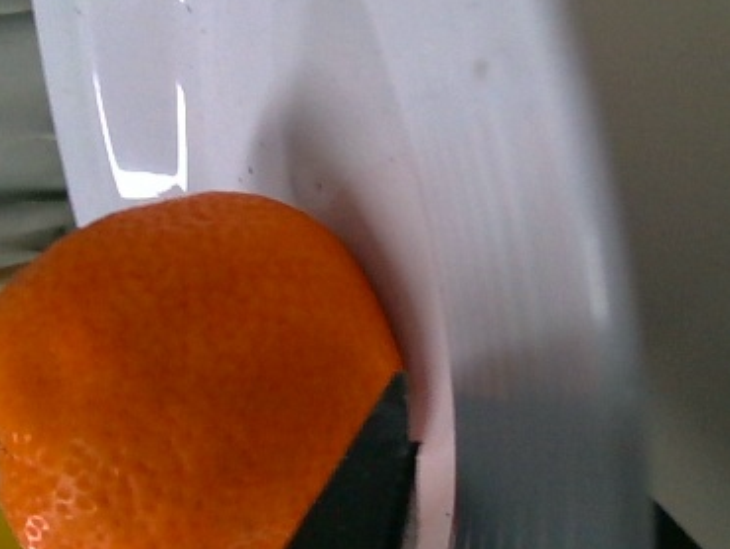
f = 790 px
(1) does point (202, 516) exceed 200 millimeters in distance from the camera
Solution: No
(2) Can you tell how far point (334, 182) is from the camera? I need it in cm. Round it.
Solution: I'd estimate 14 centimeters.
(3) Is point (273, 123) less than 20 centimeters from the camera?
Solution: Yes
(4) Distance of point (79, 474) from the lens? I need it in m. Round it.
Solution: Approximately 0.11 meters.
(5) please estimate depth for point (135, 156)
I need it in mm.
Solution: The camera is 215 millimeters from point (135, 156).
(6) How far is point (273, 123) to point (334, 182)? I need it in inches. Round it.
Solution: Around 1 inch, point to point.
